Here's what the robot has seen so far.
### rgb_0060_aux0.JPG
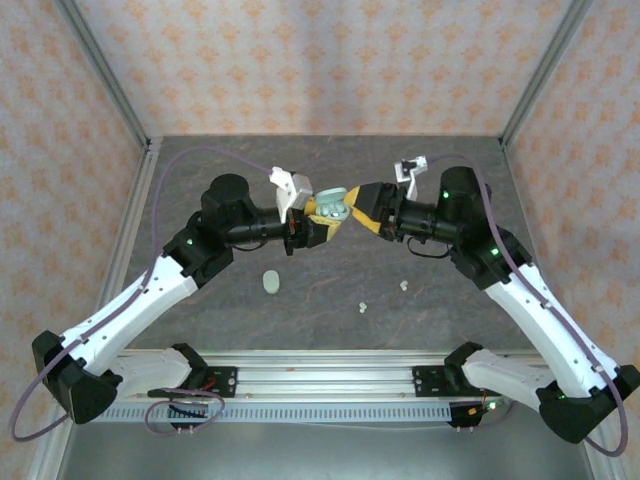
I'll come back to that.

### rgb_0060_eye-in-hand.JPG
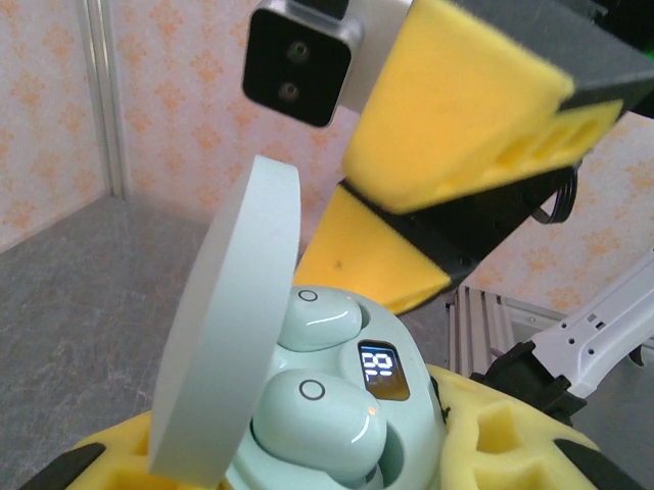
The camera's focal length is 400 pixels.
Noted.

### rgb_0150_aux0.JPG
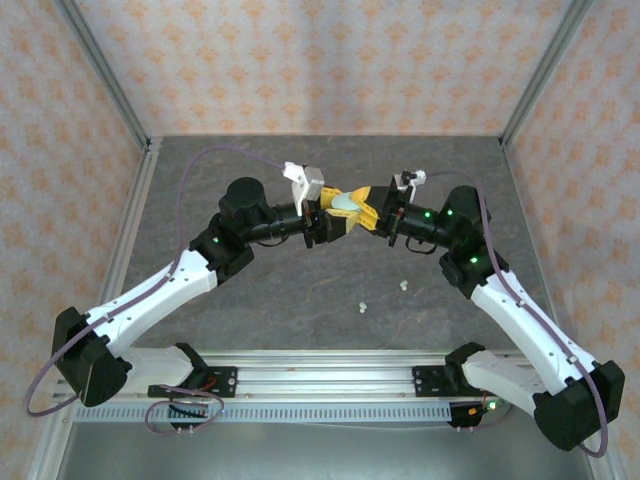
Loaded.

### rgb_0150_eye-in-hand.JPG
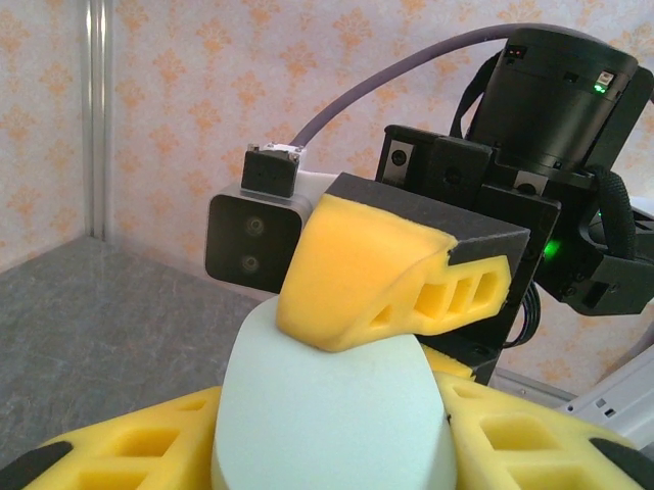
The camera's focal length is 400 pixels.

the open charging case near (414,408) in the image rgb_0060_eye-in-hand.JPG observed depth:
3 inches
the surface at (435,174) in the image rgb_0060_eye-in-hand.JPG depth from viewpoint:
3 inches
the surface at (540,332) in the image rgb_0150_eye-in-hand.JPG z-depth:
27 inches
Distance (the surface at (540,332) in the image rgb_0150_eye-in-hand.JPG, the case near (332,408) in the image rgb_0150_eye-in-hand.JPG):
29 inches
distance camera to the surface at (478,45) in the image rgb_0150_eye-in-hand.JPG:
21 inches
